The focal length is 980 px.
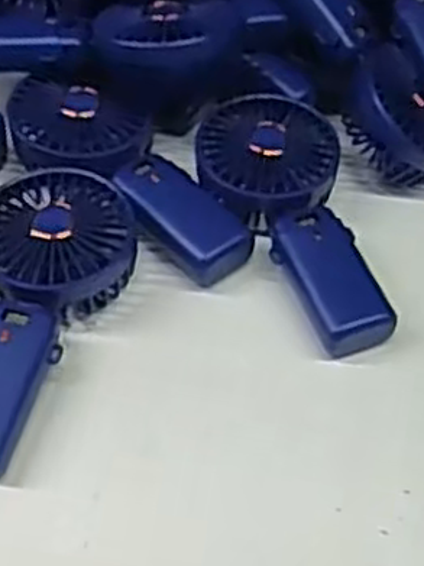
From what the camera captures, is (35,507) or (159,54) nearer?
(35,507)

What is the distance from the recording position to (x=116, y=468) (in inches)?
19.85

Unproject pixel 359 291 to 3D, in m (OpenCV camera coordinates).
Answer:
(0.083, 0.005, 0.548)

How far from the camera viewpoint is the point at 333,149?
2.023 ft

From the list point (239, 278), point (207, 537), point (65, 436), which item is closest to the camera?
point (207, 537)

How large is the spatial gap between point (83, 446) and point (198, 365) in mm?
77

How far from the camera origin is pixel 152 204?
0.588 meters

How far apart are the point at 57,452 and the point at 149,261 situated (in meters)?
0.138

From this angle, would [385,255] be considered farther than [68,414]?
Yes

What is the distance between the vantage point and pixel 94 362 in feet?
1.812

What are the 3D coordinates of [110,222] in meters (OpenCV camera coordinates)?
(-0.057, -0.034, 0.569)

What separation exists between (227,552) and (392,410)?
0.407 feet

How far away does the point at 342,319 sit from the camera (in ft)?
1.759

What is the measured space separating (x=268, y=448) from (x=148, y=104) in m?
0.242

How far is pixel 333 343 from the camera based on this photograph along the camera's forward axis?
535 mm

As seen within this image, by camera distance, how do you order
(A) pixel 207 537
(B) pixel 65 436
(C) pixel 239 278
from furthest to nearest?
1. (C) pixel 239 278
2. (B) pixel 65 436
3. (A) pixel 207 537

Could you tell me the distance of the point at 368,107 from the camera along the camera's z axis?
1.988 ft

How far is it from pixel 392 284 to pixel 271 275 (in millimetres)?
74

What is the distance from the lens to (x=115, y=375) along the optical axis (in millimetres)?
543

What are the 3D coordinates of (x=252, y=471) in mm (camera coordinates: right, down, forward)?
(21, 96, 499)

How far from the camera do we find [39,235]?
0.559 meters

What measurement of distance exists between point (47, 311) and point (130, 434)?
8.1 centimetres

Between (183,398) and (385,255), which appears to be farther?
(385,255)
